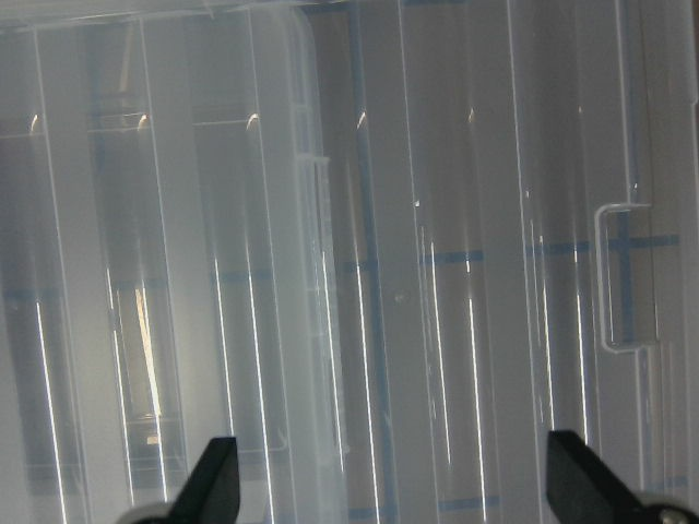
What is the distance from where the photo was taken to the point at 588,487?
0.392ft

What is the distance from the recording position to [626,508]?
10.9 centimetres

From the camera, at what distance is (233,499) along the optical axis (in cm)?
14.1
